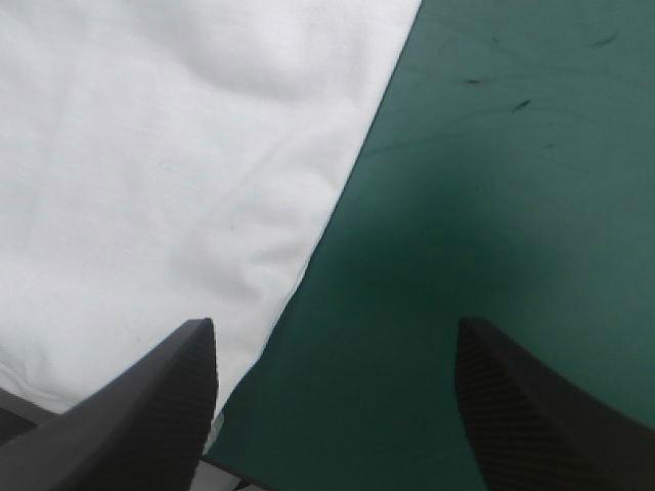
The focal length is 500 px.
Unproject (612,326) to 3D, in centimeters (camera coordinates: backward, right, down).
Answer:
(-18.0, 10.1, 3.7)

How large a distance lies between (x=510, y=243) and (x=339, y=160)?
70 mm

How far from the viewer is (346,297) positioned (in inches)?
7.88

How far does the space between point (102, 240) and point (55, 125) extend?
0.053 meters

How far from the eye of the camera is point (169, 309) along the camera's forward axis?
213mm

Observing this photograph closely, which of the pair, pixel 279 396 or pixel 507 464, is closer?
pixel 507 464

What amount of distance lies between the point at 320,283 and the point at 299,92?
0.246ft

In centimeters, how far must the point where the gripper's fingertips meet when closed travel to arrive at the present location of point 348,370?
8.6

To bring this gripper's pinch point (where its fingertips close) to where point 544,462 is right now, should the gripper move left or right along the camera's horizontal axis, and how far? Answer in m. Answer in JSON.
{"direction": "right", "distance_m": 0.031}

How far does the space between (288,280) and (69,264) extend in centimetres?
9.8

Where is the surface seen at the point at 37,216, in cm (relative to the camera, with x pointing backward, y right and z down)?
(-22.2, -12.6, -0.2)

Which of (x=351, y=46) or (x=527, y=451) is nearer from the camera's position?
(x=527, y=451)

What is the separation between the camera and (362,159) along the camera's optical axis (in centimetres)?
19.2

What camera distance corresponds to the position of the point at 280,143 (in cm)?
19.7

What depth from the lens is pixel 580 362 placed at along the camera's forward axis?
18.4 centimetres

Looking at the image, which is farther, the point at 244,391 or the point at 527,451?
the point at 244,391

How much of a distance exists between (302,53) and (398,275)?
0.301 ft

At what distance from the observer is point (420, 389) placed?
198mm

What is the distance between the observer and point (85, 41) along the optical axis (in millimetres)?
208

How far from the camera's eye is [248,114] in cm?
19.8

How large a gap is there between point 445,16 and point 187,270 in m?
0.140

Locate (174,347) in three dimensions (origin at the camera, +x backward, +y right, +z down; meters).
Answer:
(-0.102, -0.030, 0.025)

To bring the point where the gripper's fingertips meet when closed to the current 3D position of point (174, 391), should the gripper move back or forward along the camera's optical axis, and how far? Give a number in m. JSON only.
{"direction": "back", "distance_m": 0.027}

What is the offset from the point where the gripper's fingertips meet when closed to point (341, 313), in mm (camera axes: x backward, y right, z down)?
(-79, 5, 5)

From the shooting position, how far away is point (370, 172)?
7.57 inches
